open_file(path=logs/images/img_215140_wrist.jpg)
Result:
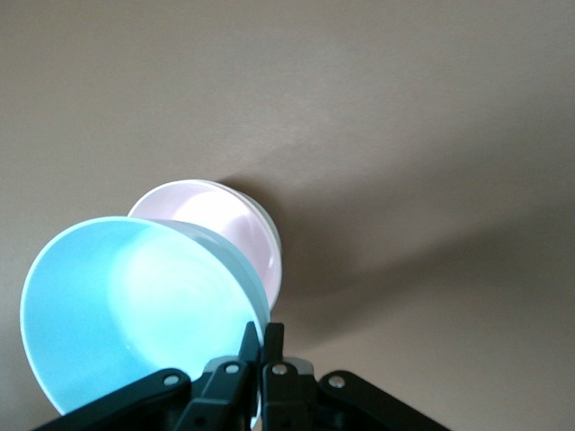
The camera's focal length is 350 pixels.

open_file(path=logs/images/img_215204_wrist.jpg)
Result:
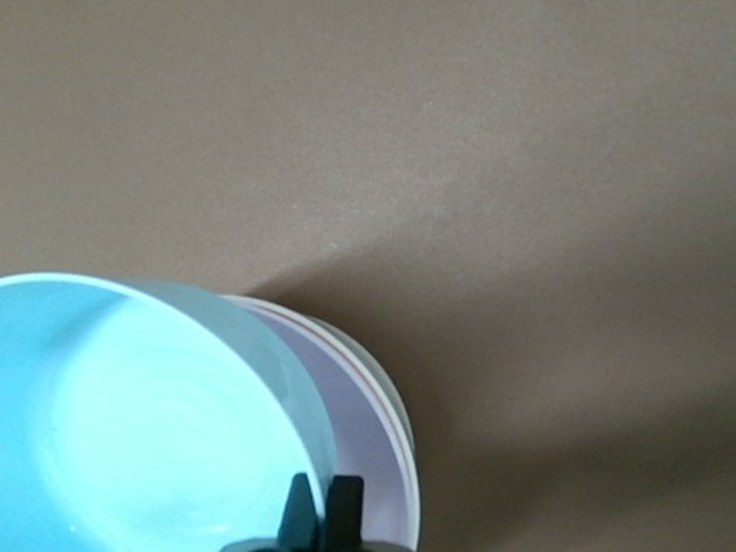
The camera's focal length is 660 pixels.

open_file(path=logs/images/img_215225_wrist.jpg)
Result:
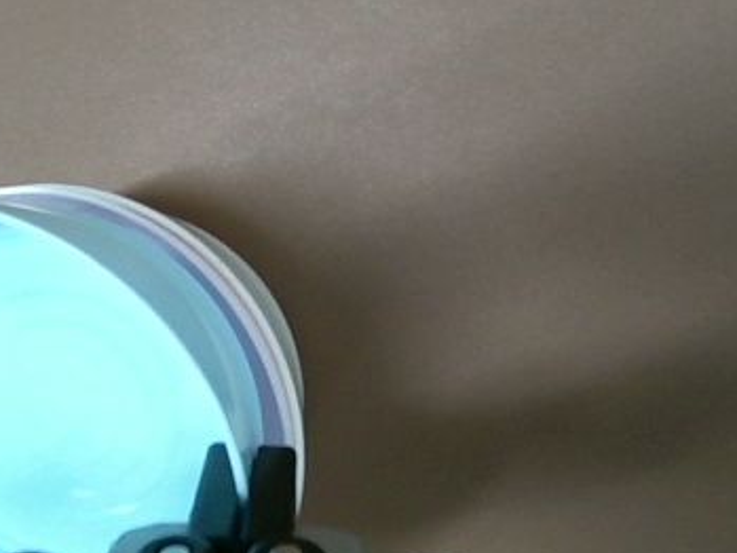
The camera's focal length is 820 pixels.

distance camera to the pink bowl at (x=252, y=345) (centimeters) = 17.8
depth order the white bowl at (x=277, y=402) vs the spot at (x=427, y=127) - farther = spot at (x=427, y=127)
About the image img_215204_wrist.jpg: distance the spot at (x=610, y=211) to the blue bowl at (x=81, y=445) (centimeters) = 17.7
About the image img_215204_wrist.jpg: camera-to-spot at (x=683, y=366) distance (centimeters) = 20.6
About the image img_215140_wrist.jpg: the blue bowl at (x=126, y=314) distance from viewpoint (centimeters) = 19.3
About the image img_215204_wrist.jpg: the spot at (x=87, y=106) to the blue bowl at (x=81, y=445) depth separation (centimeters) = 6.6
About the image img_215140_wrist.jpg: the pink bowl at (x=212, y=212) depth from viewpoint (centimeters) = 26.1
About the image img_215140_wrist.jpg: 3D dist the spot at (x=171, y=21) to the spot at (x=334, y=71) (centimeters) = 13.5
